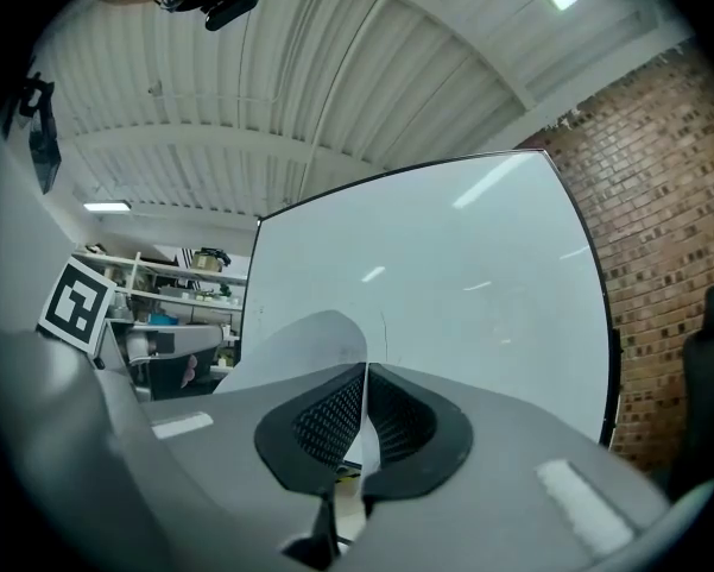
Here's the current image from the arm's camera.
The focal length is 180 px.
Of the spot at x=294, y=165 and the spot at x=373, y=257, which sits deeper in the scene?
the spot at x=294, y=165
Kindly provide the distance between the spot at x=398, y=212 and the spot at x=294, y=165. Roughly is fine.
1858 mm
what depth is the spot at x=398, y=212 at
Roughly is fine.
473 mm
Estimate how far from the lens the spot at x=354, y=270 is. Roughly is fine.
495 mm
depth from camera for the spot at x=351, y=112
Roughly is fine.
1149 mm
